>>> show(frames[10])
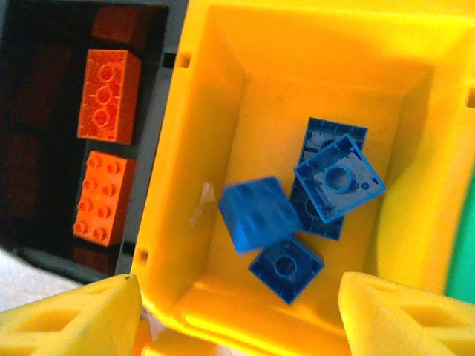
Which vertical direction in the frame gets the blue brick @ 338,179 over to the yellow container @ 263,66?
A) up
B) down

A) up

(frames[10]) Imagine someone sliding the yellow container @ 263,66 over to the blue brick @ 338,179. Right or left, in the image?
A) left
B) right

B) right

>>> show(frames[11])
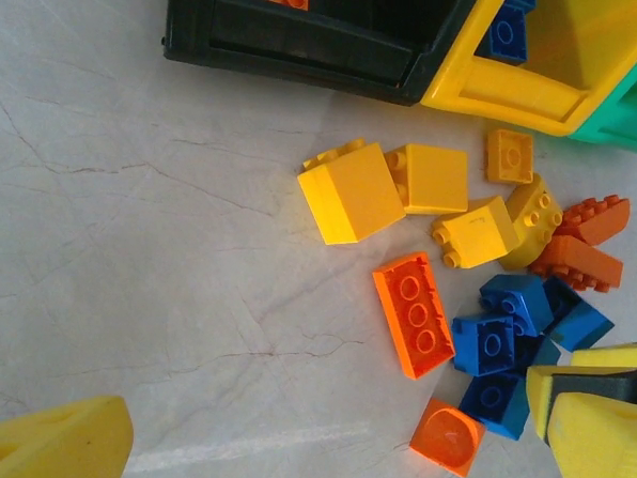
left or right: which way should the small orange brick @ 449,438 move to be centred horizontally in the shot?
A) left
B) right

A) left

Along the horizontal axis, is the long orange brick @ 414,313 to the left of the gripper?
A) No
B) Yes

A) No

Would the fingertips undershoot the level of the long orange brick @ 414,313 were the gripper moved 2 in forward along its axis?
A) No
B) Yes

B) Yes

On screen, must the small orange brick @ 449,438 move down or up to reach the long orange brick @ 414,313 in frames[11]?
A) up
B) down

A) up

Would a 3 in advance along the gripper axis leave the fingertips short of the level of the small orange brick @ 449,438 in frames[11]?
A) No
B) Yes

B) Yes

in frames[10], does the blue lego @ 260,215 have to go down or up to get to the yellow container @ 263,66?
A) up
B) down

A) up

